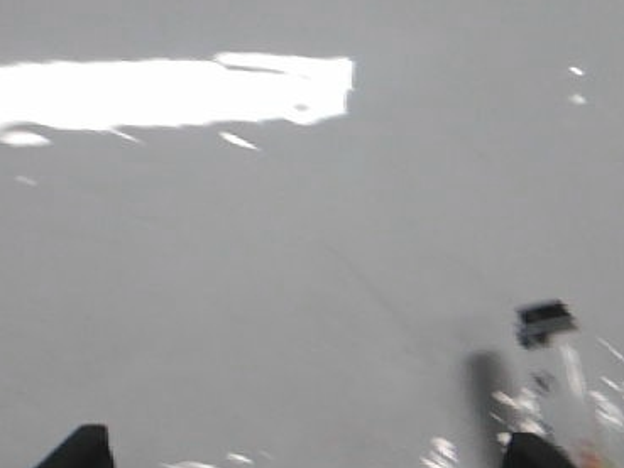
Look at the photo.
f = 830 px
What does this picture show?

A blurry view of a shiny grey surface with a bright white reflection at the upper left, a clear object with a dark top at the lower right, and black gripper tips at the bottom edge.

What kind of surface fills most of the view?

It is a smooth, glossy grey surface.

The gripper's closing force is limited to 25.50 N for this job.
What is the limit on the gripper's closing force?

25.50 N

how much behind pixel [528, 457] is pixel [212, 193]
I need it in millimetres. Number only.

121

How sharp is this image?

Blurry and low in detail

